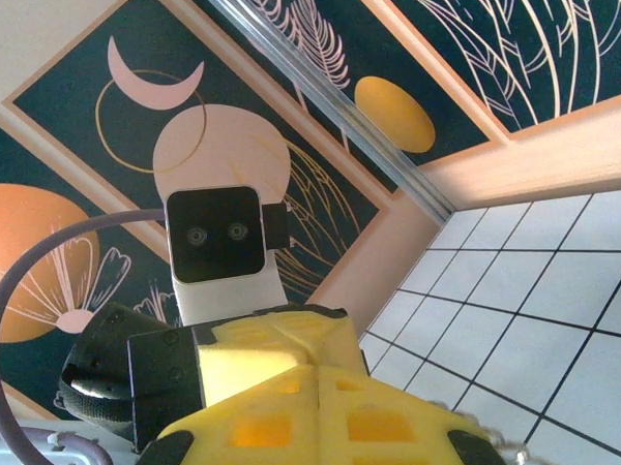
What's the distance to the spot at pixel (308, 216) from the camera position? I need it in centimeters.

80.4 cm

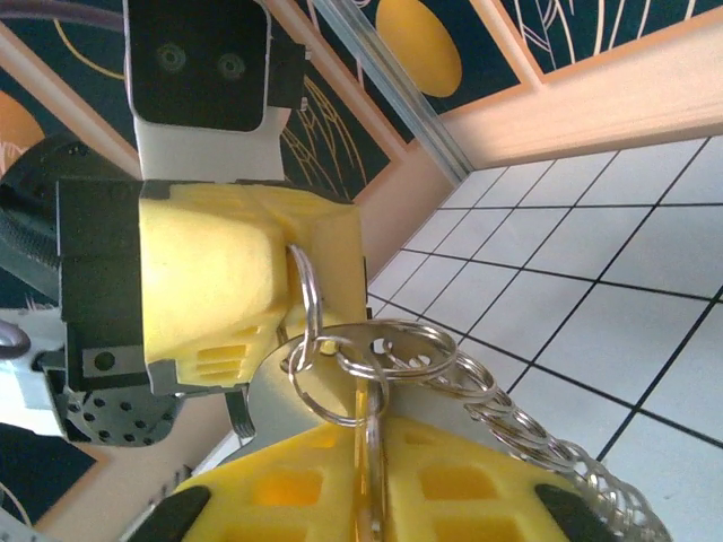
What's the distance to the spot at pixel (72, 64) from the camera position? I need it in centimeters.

62.5 cm

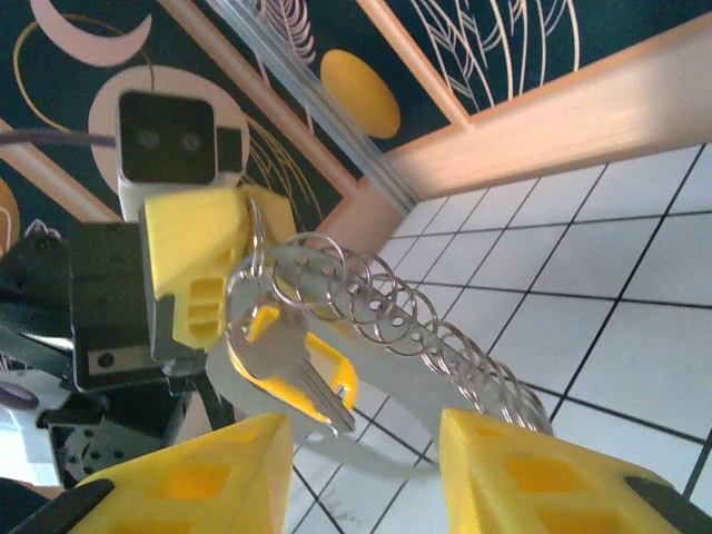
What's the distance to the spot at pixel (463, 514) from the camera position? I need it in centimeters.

7.5 cm

